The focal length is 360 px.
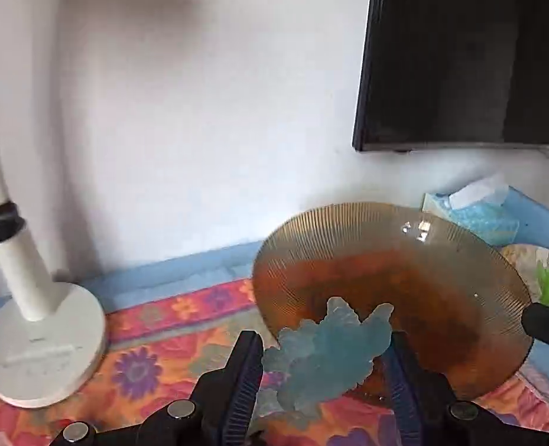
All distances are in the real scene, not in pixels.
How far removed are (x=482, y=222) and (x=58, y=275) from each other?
0.581 metres

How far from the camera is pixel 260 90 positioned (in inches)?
15.37

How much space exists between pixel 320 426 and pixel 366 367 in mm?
167

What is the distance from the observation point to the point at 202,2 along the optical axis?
316mm

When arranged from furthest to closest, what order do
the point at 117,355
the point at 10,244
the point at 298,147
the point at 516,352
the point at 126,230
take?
the point at 298,147 > the point at 126,230 > the point at 117,355 > the point at 10,244 > the point at 516,352

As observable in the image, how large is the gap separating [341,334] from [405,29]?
30.1 centimetres

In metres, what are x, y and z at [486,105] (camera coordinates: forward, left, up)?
(0.383, -0.260, 0.153)

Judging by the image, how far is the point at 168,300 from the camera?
0.372 metres

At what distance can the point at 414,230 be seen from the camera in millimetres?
410

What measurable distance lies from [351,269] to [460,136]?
0.211m

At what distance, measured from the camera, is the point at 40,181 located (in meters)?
0.340

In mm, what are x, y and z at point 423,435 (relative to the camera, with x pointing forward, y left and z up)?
(63, -31, -45)

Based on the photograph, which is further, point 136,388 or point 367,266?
point 367,266

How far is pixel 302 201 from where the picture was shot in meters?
0.489

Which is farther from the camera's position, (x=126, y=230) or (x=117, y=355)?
(x=126, y=230)

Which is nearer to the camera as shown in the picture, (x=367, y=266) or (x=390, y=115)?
(x=390, y=115)

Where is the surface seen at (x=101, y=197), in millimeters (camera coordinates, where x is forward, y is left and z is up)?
(380, 197, 32)

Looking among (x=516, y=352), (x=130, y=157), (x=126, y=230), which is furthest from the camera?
(x=126, y=230)

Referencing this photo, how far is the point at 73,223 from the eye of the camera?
37.8cm

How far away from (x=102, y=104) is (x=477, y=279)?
1.445 ft

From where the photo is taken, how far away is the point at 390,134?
14.00 inches

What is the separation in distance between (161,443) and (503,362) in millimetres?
288

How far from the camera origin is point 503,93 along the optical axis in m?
0.382
